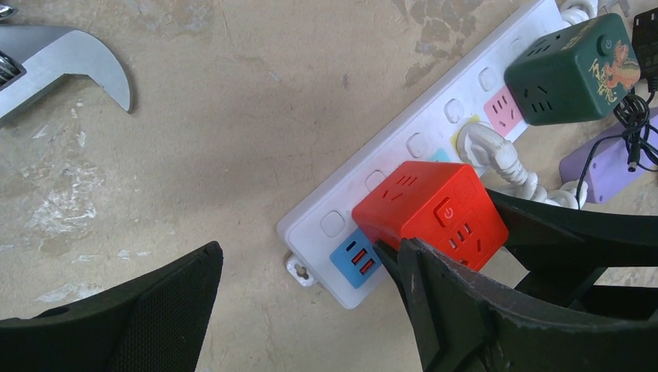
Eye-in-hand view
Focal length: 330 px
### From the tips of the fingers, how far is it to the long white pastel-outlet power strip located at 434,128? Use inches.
About 5.6 inches

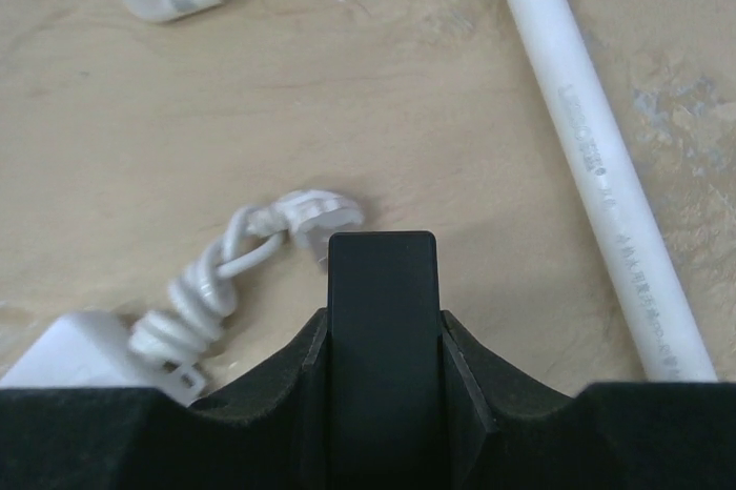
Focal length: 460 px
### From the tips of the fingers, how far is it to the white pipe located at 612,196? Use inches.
About 4.6 inches

